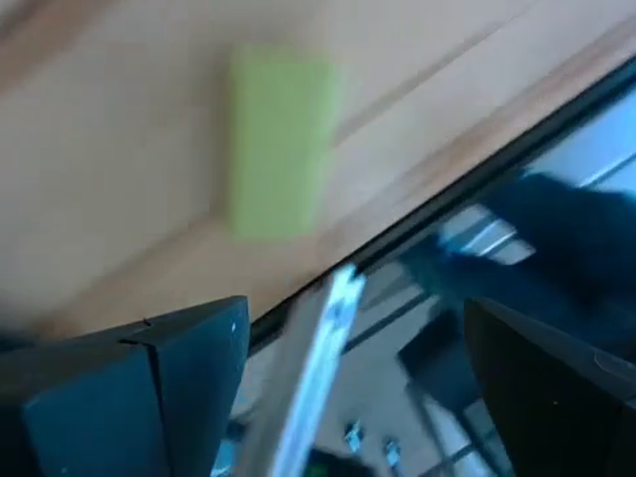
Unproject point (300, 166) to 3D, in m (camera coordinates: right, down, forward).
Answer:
(-0.007, -0.027, 0.161)

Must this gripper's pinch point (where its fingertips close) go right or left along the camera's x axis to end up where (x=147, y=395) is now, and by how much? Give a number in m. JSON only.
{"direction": "left", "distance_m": 0.034}

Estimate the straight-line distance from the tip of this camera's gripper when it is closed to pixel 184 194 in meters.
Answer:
0.080

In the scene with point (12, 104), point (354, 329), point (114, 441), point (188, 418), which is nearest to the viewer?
point (114, 441)

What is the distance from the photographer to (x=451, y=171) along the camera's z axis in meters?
0.195

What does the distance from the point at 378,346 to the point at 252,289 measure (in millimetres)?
114

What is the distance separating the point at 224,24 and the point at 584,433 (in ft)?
0.412

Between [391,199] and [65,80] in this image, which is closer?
[65,80]

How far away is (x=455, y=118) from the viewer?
175mm

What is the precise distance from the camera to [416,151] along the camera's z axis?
7.06 inches

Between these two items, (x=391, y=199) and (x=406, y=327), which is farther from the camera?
(x=406, y=327)

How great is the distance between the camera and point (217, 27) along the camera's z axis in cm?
12.1

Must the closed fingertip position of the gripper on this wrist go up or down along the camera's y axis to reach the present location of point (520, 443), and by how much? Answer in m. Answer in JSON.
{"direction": "down", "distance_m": 0.020}

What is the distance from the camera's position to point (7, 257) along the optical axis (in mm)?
142

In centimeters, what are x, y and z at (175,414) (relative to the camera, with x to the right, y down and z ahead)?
(-2.2, 2.7, 6.5)

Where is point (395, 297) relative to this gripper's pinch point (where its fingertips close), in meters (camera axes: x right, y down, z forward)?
(0.033, 0.013, 0.134)

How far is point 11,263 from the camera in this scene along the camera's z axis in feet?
0.471

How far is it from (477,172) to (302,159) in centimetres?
9.0

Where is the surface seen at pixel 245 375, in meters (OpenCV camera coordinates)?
(-0.034, 0.064, 0.200)

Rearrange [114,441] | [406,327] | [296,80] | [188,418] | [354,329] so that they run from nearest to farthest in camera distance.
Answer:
[114,441] < [188,418] < [296,80] < [354,329] < [406,327]

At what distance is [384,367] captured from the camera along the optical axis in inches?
11.77

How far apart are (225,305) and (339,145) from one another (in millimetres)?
87

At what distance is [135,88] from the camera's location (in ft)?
0.403

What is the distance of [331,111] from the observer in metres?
0.152

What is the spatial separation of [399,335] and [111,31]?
0.744 ft

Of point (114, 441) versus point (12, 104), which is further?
point (12, 104)

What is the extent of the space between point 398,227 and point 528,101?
78 millimetres
